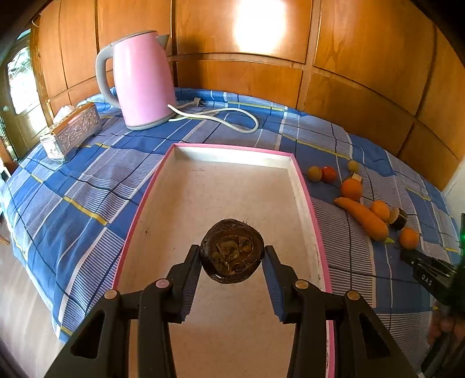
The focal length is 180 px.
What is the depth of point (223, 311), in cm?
13.9
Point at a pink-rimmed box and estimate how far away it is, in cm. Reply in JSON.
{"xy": [232, 151], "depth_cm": 26.0}
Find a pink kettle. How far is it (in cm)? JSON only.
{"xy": [142, 78], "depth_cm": 27.9}
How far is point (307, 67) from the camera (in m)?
0.334
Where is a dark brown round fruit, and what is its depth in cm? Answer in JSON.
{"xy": [232, 262], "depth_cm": 10.3}
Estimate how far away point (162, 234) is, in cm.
18.6
